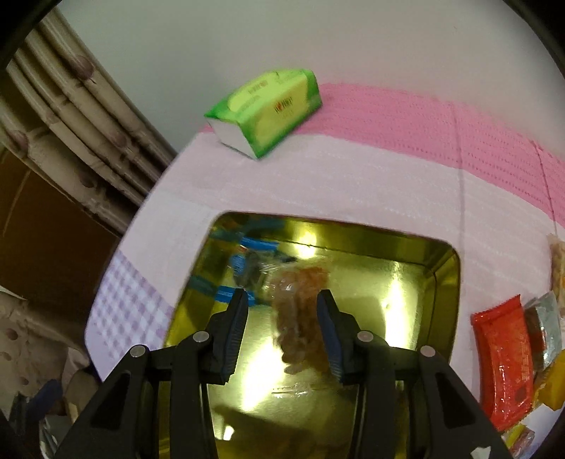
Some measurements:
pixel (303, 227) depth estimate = 0.149 m
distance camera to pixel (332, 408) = 0.119 m
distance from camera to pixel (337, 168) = 0.210 m
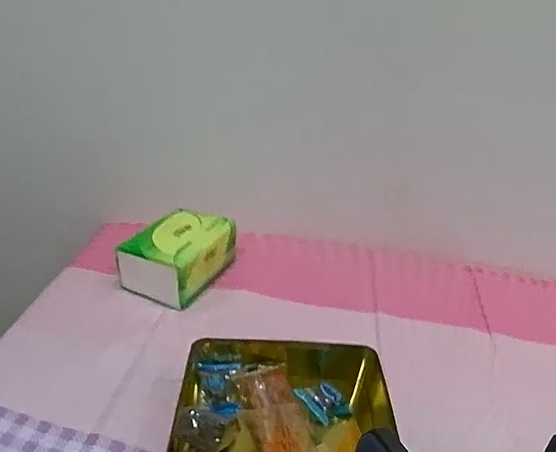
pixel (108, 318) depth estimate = 0.484 m
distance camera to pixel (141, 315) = 0.496 m
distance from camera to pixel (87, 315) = 0.483 m
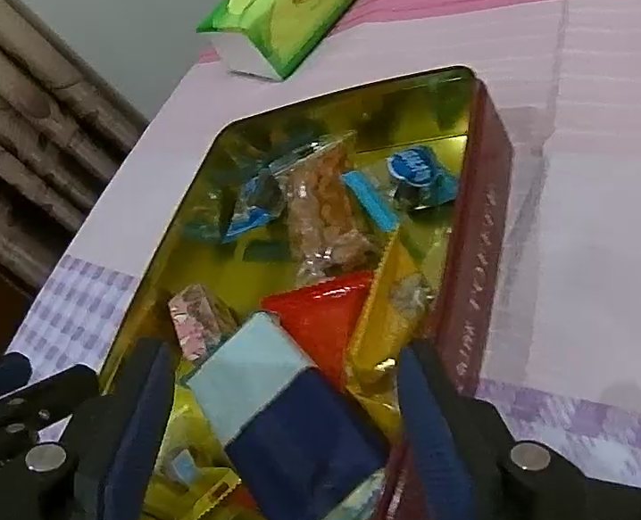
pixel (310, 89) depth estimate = 0.405 m
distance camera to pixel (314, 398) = 0.217 m
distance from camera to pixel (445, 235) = 0.262 m
